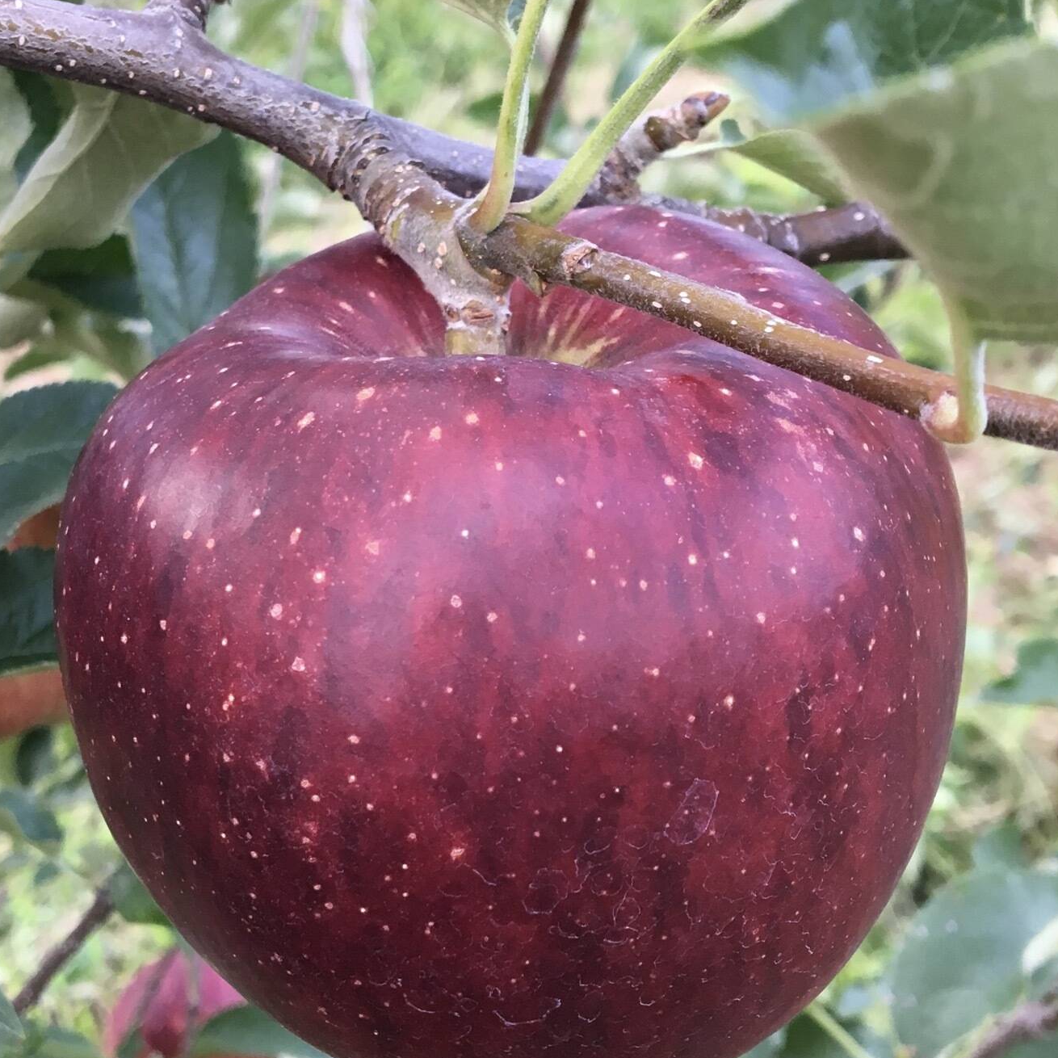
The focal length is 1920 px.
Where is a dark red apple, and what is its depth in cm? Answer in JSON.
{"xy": [514, 669], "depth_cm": 17.0}
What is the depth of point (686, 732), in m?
0.172
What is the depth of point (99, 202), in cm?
25.5
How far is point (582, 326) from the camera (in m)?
0.221
